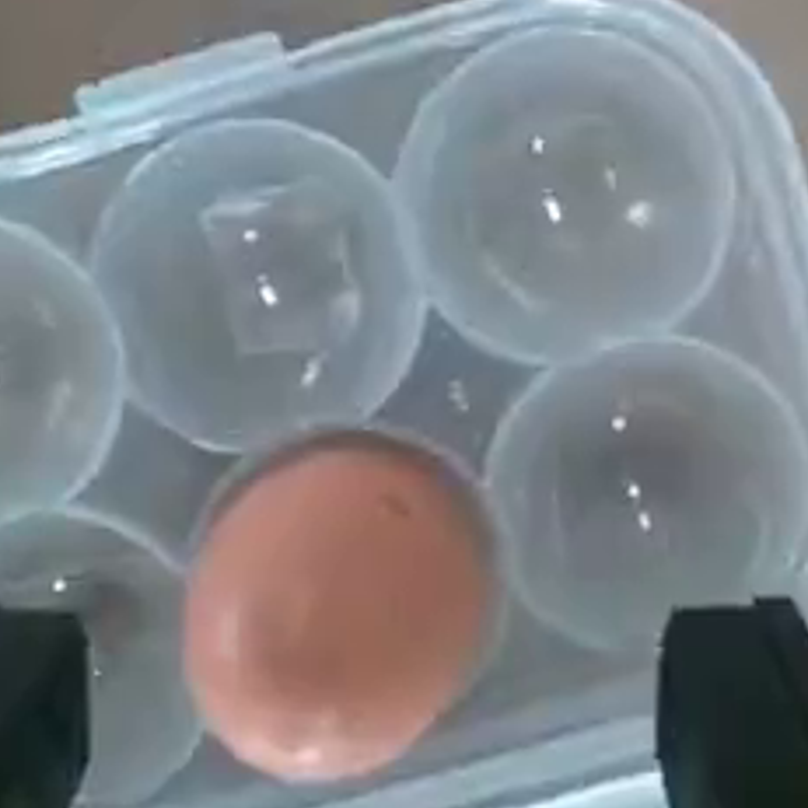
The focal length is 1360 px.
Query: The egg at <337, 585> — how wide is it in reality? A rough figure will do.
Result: Just about 2 in.
